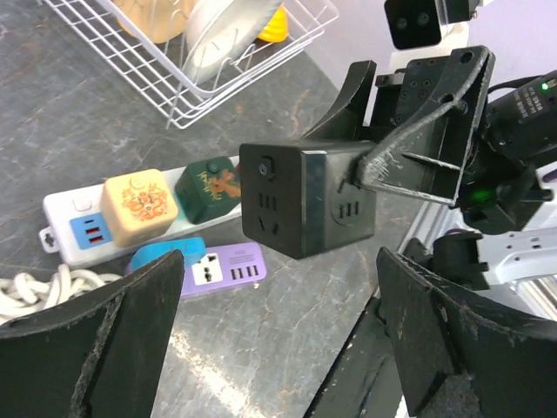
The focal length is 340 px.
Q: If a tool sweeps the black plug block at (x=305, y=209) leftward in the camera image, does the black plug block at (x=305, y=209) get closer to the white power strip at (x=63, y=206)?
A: yes
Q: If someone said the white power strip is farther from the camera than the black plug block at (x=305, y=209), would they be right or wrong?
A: right
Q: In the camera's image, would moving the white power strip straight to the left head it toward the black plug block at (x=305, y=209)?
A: no
